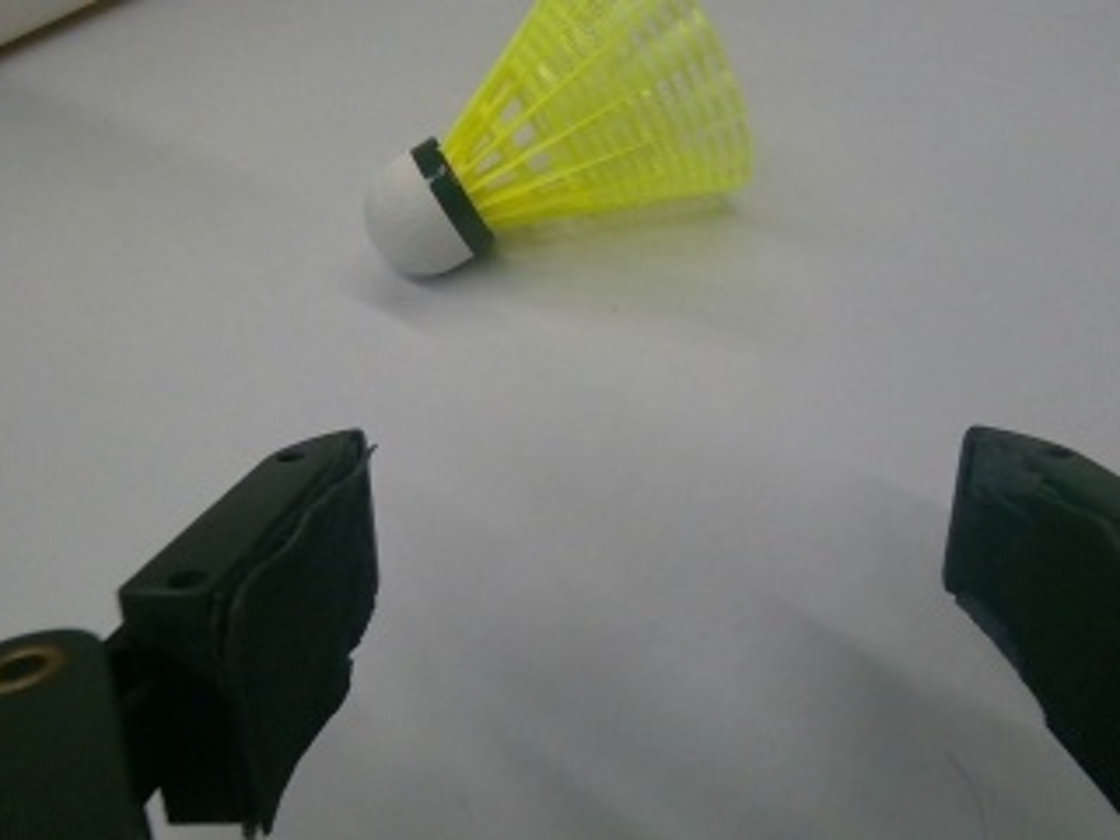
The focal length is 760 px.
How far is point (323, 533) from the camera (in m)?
0.079
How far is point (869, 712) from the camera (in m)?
0.109
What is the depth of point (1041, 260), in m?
0.163
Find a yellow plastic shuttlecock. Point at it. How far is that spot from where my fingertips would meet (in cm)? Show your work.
Where the fingertips would meet: pixel (657, 464), depth ≈ 11.2 cm
Yellow plastic shuttlecock: pixel (600, 127), depth ≈ 15.3 cm
Ahead = object depth - fingertip depth = 15.3 - 11.2 = 4.1 cm
Right of the fingertips ≈ -0.8 cm
Down from the fingertips ≈ -6.5 cm
Total distance = √(ahead² + right² + down²) = √(4.1² + (-0.8)² + (-6.5)²) = 7.7 cm
